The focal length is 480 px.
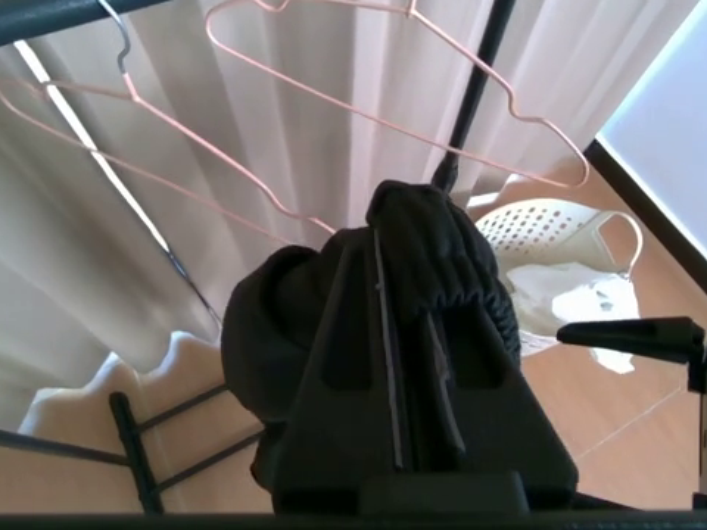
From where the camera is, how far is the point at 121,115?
0.647 meters

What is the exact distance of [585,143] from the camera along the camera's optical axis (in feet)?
5.494

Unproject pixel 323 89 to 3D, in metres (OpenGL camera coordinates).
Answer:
(-0.051, 0.297, -0.810)

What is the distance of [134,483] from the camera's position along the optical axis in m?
1.229

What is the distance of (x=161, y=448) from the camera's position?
4.193ft

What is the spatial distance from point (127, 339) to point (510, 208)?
1020mm

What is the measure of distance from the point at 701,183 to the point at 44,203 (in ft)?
5.409

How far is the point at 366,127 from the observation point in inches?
36.98

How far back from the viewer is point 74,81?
566mm

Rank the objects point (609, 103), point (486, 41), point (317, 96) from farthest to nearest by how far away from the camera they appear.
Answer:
point (609, 103) → point (317, 96) → point (486, 41)

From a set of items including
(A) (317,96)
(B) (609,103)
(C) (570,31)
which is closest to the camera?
(A) (317,96)

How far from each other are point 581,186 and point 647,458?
89.3 cm

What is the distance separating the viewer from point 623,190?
165.8cm

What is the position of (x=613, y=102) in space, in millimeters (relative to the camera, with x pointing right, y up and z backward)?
(818, 513, -1494)

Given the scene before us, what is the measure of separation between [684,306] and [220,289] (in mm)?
1419

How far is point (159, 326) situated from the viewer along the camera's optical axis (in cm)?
125.9

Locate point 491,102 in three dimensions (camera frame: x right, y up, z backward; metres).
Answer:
(0.316, 0.375, -1.099)

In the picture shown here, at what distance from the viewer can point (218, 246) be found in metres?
1.063

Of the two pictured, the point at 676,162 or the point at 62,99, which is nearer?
the point at 62,99

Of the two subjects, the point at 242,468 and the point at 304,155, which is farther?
the point at 242,468

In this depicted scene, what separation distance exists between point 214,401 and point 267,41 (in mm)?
989

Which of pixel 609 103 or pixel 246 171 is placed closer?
pixel 246 171

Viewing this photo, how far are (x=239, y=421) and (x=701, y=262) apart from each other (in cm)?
149.1
